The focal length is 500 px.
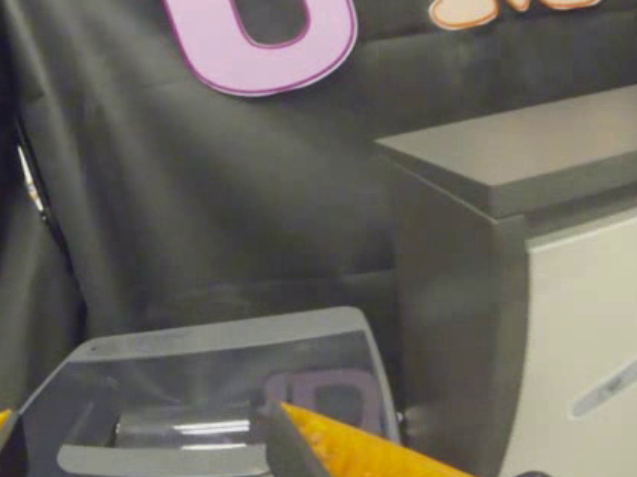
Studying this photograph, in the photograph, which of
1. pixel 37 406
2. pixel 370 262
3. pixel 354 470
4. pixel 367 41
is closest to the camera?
pixel 354 470

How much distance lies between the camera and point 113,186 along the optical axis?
666mm

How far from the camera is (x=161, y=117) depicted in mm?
618

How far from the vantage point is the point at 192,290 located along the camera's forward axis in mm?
730

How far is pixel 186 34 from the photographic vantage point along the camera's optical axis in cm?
54.3

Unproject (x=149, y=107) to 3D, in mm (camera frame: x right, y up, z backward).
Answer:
(-217, 202, -612)

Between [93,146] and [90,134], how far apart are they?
0.021m

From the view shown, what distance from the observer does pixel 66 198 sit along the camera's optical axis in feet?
2.168

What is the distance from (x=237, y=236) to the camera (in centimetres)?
69.6

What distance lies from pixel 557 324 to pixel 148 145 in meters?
0.579

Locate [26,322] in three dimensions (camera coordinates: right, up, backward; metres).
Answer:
(-0.393, -0.142, -0.594)

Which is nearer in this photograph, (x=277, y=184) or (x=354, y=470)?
(x=354, y=470)

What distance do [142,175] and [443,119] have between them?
411 mm

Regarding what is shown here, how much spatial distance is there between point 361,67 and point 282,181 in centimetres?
20.1

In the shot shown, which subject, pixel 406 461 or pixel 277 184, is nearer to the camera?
pixel 406 461

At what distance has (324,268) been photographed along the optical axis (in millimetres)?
723

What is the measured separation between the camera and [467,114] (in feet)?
1.909
